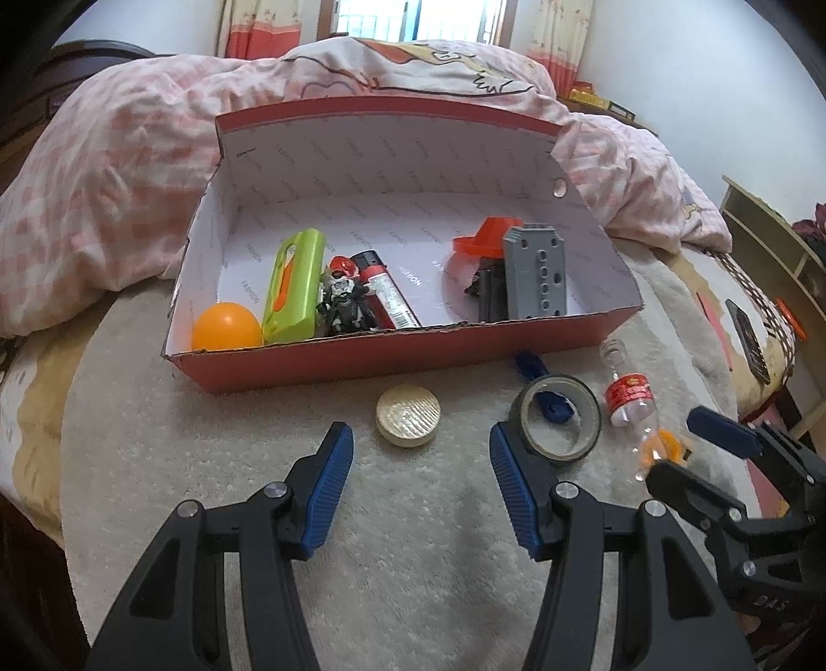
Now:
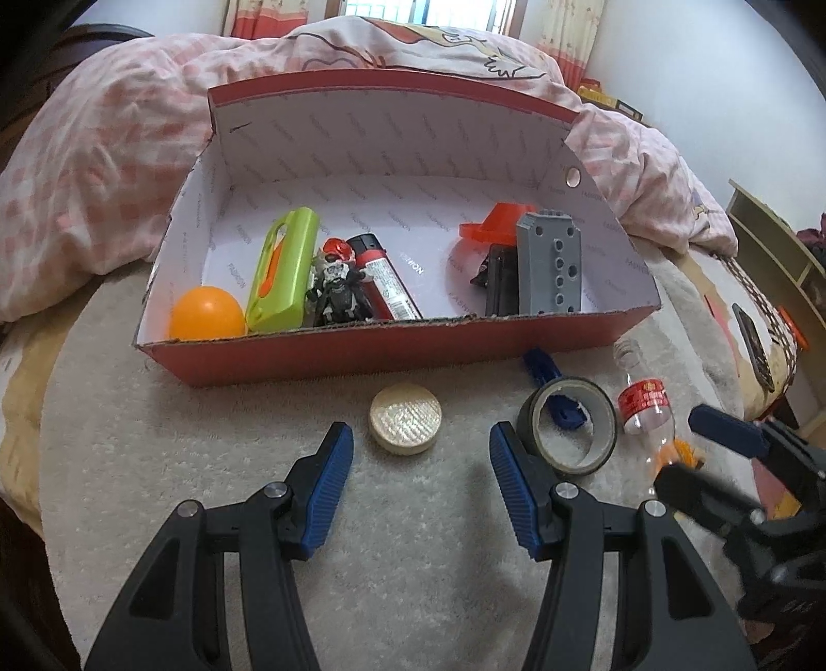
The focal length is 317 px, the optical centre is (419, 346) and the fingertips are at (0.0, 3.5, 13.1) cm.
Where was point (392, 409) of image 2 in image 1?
[396, 407]
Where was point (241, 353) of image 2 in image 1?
[259, 361]
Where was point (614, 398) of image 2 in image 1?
[600, 393]
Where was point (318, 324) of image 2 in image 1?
[329, 335]
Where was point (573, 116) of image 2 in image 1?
[558, 129]
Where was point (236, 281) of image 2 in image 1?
[250, 296]
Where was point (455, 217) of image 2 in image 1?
[449, 231]
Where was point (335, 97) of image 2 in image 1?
[334, 123]
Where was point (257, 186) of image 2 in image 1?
[263, 206]
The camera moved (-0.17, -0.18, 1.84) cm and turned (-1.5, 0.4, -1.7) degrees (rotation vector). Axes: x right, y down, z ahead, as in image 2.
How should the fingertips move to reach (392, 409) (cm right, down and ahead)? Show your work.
Match in image 1: (396, 407)
Lens distortion: small
Without the rotation = (396, 407) rotated by (1.5, -0.4, 1.7) degrees = (392, 398)
Parallax in y = 398 − 409 = -11 px
Pixels from centre = 398 − 346 = 52 px
Depth = (focal length × move down − pixels from centre × move ahead) ÷ parallax = (317 × (-0.18) − 52 × 1.84) ÷ (-11) = (-57.06 − 95.68) ÷ (-11) = -152.74 ÷ (-11) = 13.9 cm
Right of the camera = (x − centre x) × depth ÷ focal length = (392 − 419) × 13.9 ÷ 317 = -1.2 cm
Down from the camera = (y − centre y) × depth ÷ focal length = (409 − 346) × 13.9 ÷ 317 = 2.8 cm
From the fingertips = (right, down, depth) − fingertips = (-1.2, 2.8, 13.9) − (0.0, 3.5, 13.1) = (-1.2, -0.7, 0.8) cm
Between the fingers? maybe
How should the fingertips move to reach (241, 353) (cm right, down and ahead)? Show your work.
Match in image 1: (259, 361)
Lens distortion: too large to triangulate
Depth ≈ 11.2 cm
Right of the camera ≈ -7.1 cm
Down from the camera ≈ 0.3 cm
From the fingertips = (right, down, depth) − fingertips = (-7.1, 0.3, 11.2) − (0.0, 3.5, 13.1) = (-7.1, -3.2, -1.9) cm
Between the fingers? no
